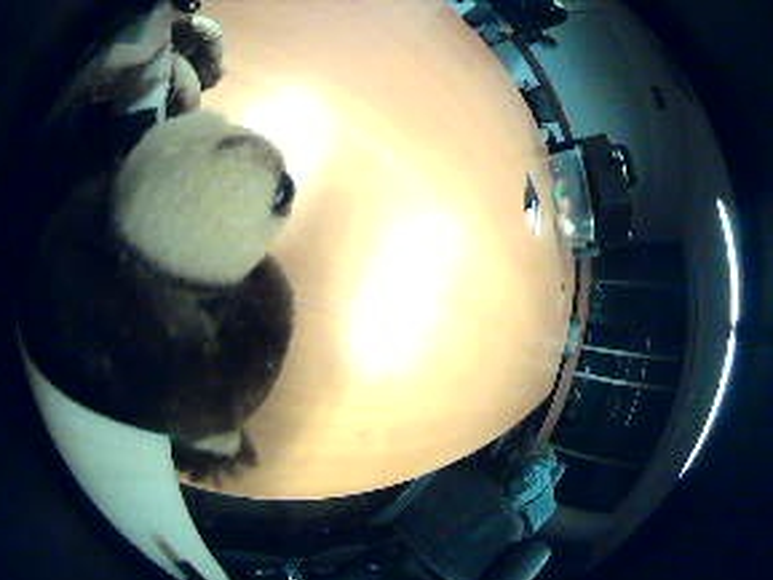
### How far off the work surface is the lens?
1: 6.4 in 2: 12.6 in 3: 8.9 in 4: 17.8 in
1

